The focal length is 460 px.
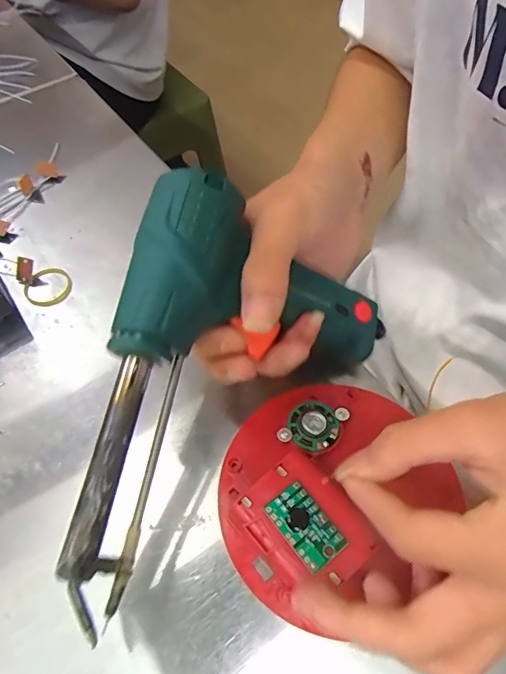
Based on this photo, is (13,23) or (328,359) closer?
(328,359)

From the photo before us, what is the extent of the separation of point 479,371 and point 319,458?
0.162 m

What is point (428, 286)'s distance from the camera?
0.359 meters

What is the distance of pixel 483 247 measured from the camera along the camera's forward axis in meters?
0.318

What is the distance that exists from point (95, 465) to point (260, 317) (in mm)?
89

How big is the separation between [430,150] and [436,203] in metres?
0.042

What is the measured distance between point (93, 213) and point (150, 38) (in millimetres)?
557

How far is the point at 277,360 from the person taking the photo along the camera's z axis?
225mm

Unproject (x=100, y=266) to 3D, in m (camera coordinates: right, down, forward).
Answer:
(-0.109, -0.050, 0.329)

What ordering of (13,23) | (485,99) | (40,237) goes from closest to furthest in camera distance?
(485,99)
(40,237)
(13,23)

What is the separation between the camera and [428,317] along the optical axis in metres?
0.354

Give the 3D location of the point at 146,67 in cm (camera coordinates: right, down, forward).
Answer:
(-17.6, -44.5, 76.3)

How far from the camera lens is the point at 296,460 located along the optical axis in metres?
0.235

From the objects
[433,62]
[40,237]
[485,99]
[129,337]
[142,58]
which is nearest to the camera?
[129,337]

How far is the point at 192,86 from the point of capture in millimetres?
849

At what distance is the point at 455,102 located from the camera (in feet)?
0.931

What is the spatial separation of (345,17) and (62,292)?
11.36 inches

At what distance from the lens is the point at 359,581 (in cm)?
20.5

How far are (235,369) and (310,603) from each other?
10.4cm

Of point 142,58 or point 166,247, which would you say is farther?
point 142,58

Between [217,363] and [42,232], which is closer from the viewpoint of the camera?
[217,363]

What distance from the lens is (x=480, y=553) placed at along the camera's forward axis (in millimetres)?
159

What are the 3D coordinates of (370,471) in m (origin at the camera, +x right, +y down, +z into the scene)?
(0.051, 0.059, 0.202)
